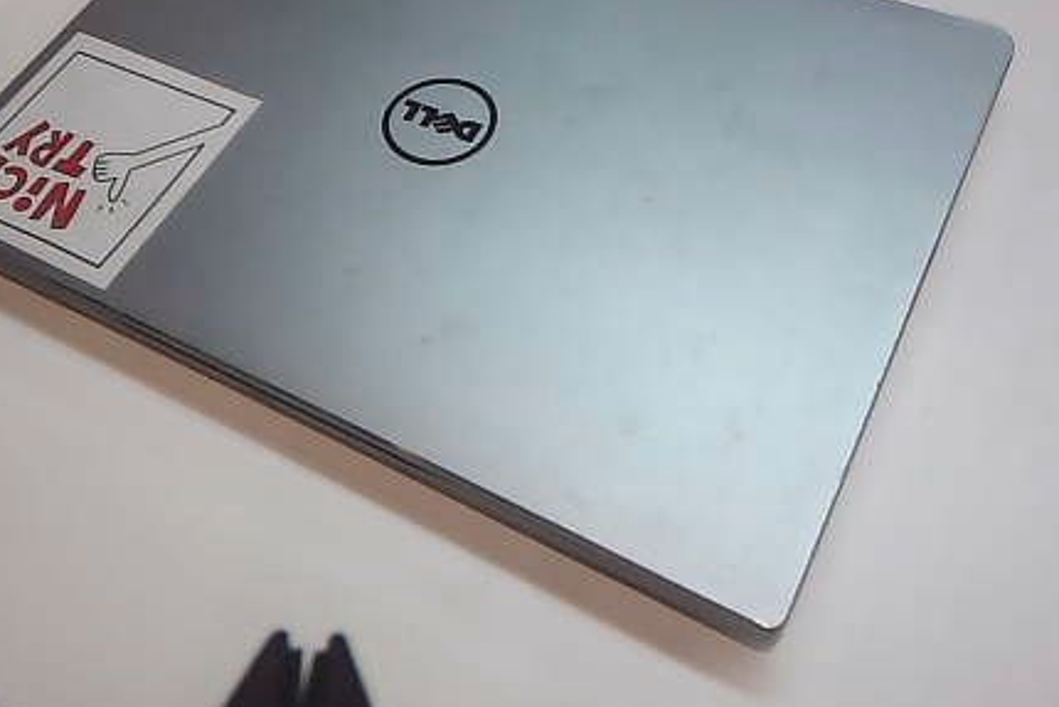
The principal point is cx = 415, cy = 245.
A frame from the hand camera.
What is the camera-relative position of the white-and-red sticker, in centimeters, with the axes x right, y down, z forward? (-11.6, -3.4, 40.4)
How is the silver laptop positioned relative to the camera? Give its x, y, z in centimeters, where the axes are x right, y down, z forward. (4.6, -1.1, 36.2)
